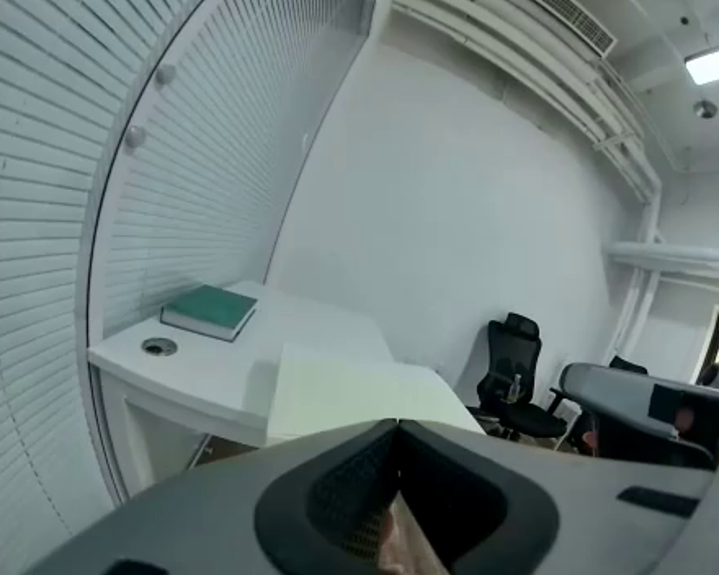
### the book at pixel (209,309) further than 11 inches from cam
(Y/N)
Y

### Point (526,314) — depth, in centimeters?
about 177.9 centimeters

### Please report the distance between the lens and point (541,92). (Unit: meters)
about 1.318 meters

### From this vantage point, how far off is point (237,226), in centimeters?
about 85.1 centimeters

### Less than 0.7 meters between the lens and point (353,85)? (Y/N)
N

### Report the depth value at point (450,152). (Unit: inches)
about 61.5 inches

